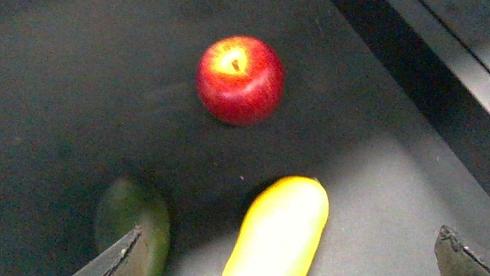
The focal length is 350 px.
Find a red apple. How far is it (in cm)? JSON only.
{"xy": [238, 79], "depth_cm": 30.4}
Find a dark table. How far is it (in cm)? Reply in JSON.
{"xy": [61, 72], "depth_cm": 39.4}
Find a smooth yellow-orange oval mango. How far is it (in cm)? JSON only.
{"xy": [276, 244], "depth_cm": 26.1}
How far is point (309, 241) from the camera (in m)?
0.266
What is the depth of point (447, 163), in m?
0.323
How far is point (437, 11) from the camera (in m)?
0.316
